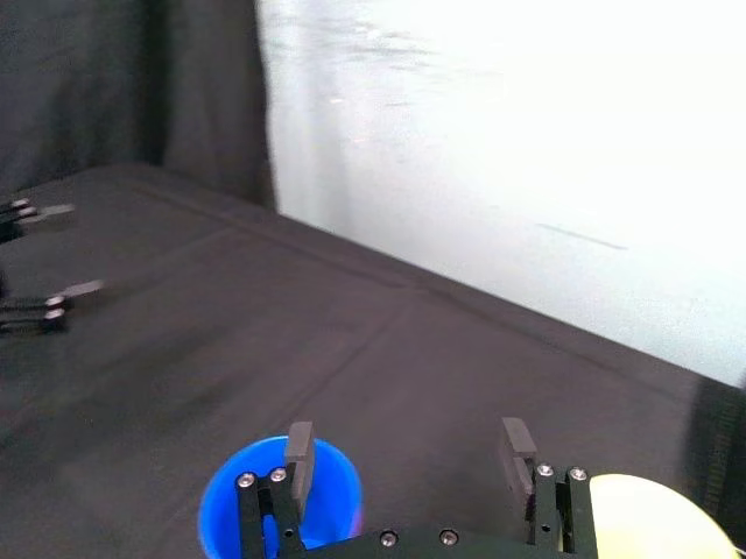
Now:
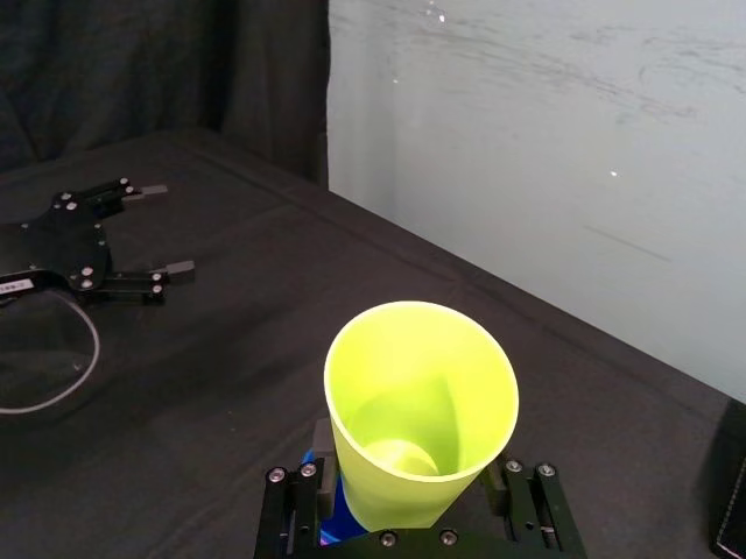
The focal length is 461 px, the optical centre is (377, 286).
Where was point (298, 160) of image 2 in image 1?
[245, 188]
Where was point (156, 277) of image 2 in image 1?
[53, 302]
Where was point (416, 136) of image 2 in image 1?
[363, 154]
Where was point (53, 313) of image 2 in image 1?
out of view
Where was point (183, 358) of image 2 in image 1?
[106, 394]
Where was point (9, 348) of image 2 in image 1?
out of view
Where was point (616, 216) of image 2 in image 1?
[567, 210]
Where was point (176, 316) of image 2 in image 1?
[101, 351]
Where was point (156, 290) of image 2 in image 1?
[51, 316]
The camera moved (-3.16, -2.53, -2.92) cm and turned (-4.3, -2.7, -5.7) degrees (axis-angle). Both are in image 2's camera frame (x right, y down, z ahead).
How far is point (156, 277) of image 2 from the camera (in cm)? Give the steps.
In image 1: (53, 302)
Lens distortion: small
Corrected for the turn = (53, 302) rotated by (4.3, 2.7, 5.7) degrees = (85, 237)
Shift in x = 85 - 156 = -71 px
Pixels from centre = 85 - 377 = -292 px
Depth = (focal length * move right - pixels from centre * move ahead) / shift = (461 * (-3.16) - (-292) * (-2.92)) / (-71) = (-1456.76 - 852.64) / (-71) = -2309.4 / (-71) = 32.5 cm
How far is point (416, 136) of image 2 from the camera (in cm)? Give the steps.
In image 1: (363, 154)
Lens distortion: small
Corrected for the turn = (363, 154) rotated by (4.3, 2.7, 5.7) degrees = (400, 116)
Shift in y = 116 - 136 = -20 px
Pixels from centre = 116 - 286 = -170 px
Depth = (focal length * move down - pixels from centre * move ahead) / shift = (461 * (-2.53) - (-170) * (-2.92)) / (-20) = (-1166.33 - 496.4) / (-20) = -1662.73 / (-20) = 83.1 cm
